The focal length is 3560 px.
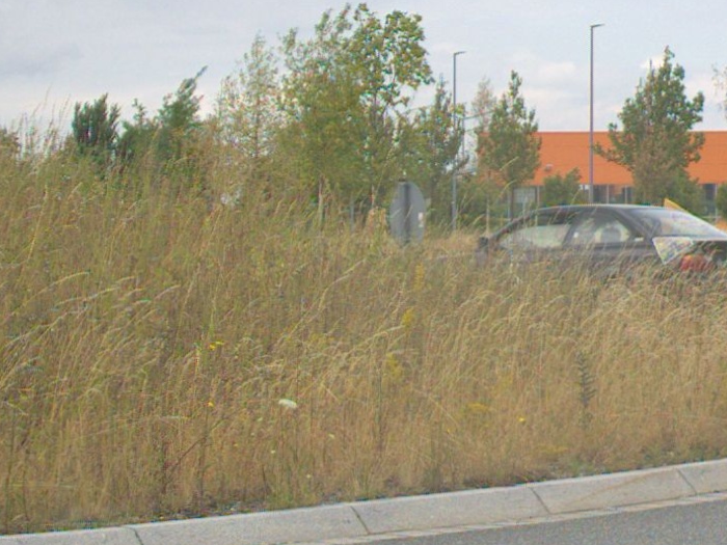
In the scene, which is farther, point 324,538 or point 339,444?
point 339,444

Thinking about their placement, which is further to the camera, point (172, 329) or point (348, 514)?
point (172, 329)

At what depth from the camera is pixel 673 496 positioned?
559 inches

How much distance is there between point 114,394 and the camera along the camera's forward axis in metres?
13.3

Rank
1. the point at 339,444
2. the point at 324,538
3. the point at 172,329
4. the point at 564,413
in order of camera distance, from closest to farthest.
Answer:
the point at 324,538, the point at 339,444, the point at 564,413, the point at 172,329

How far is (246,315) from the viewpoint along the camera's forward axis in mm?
17496

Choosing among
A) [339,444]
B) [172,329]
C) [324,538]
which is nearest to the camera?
[324,538]

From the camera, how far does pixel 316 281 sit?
63.3 feet

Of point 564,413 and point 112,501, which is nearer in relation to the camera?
point 112,501

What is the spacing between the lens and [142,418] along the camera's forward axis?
1379 centimetres

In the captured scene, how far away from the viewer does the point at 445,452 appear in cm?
1414

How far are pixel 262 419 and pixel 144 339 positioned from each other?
244 cm

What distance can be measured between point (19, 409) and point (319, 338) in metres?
2.56

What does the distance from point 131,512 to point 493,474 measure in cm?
176

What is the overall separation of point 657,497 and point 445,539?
4.97ft

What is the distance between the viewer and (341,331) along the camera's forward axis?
1734cm

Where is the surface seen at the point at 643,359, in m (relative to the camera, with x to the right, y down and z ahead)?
(1.41, 0.44, 17.93)

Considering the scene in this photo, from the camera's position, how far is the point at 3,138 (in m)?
22.5

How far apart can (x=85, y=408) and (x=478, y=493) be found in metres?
1.91

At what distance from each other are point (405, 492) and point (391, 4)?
62.7 m

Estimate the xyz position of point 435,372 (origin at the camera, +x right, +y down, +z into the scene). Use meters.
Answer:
(0.36, 0.49, 17.69)

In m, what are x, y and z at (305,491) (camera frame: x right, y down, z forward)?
(-0.21, 0.81, 13.28)

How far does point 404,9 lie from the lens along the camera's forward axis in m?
76.0
